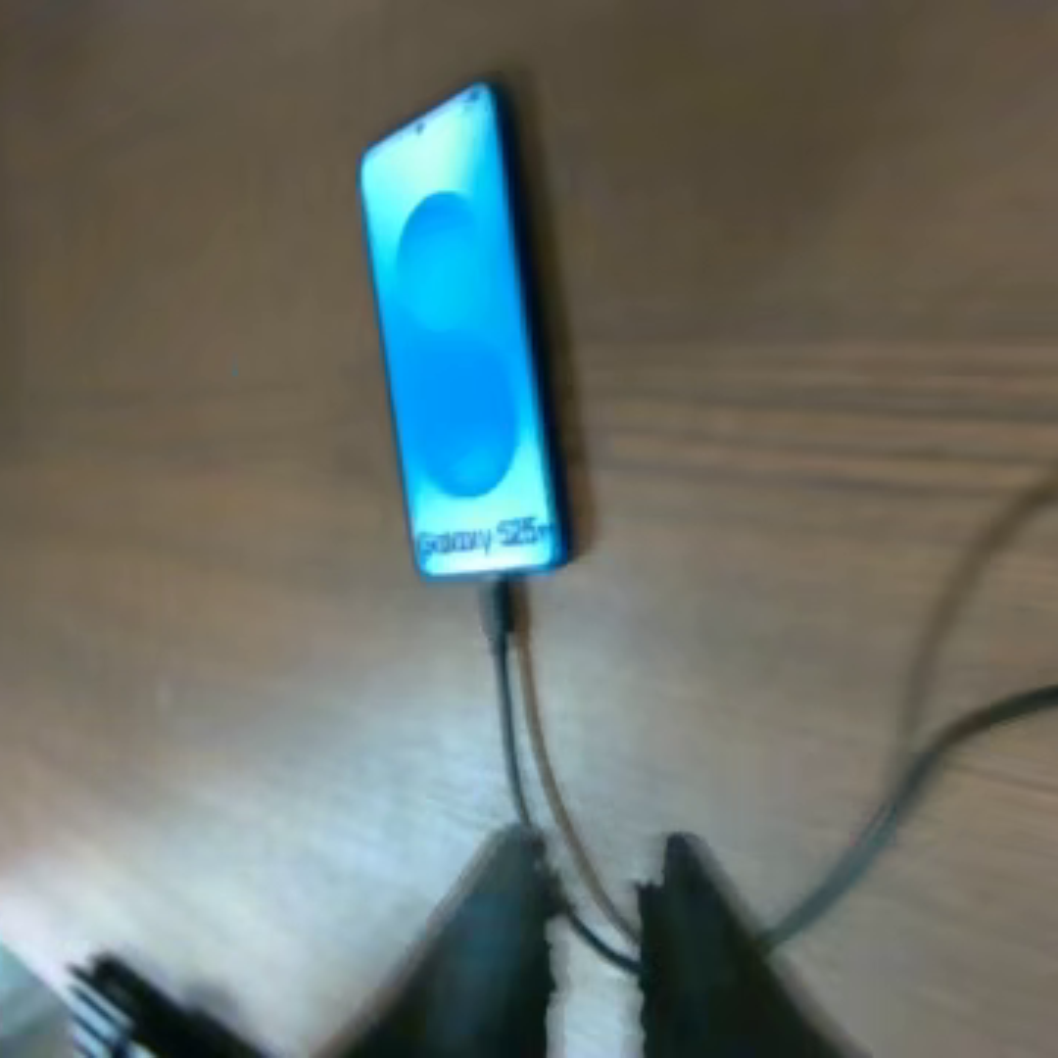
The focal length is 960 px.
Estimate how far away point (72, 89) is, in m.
0.50
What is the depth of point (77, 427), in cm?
54.0
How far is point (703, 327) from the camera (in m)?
0.27
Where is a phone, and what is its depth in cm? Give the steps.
Location: (433, 171)
Opposite edges: (427, 112), (493, 571)
Size in pixels = √((493 - 427)² + (571 - 112)²) = 464 px
Actual size ≈ 15.6 cm
Distance = focal length × actual size / size in pixels = 960 × 15.6 / 464 = 32.3 cm
